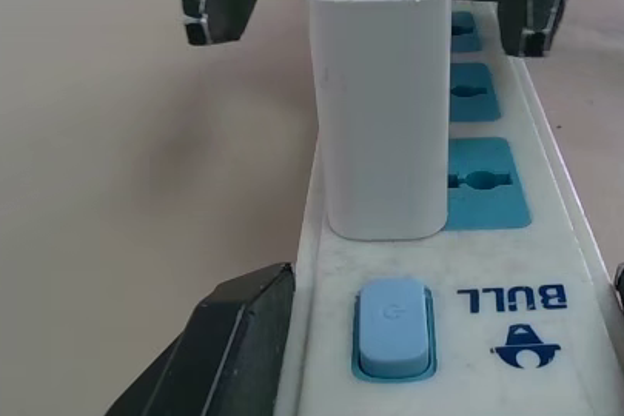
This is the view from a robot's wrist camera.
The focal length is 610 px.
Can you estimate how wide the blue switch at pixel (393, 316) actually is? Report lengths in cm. Around 1.2 centimeters, I'd say.
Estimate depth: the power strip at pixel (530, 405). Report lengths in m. Maybe 0.088 meters.
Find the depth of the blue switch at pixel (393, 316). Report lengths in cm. Estimated at 9.8 centimeters.
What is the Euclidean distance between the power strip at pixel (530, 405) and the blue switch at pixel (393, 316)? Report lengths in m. ~0.025 meters
